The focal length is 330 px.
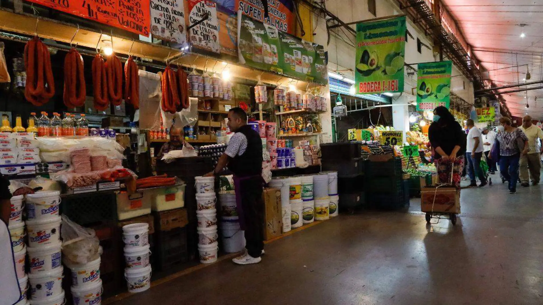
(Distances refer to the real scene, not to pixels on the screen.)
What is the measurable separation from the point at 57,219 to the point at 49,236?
0.47 feet

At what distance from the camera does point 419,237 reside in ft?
15.4

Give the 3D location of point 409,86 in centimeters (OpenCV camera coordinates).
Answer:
(659, -317, 1559)

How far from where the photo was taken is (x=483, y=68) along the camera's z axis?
28766 millimetres

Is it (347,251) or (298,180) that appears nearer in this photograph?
(347,251)

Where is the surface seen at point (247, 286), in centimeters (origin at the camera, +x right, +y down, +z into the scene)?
(-25, 137, 332)

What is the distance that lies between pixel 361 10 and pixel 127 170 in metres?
10.4

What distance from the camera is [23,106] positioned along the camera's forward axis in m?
6.57

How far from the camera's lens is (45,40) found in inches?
209

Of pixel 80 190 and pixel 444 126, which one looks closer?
pixel 80 190

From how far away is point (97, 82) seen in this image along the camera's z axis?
4.04m

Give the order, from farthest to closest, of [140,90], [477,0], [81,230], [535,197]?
1. [477,0]
2. [535,197]
3. [140,90]
4. [81,230]

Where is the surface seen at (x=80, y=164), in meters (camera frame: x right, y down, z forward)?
(-2.00, 0.13, 3.40)

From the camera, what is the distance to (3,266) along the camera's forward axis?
64.4 inches

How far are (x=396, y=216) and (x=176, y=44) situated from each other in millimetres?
5397

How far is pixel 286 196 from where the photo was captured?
5.45 meters

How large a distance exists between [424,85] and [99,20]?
11.7 metres

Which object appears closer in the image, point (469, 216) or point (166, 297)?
point (166, 297)

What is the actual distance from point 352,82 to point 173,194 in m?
8.48

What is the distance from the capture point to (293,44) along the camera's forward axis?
25.1ft

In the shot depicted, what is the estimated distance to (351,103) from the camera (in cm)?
1398

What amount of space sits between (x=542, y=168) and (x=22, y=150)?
2019 cm

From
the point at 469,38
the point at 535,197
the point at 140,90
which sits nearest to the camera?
the point at 140,90
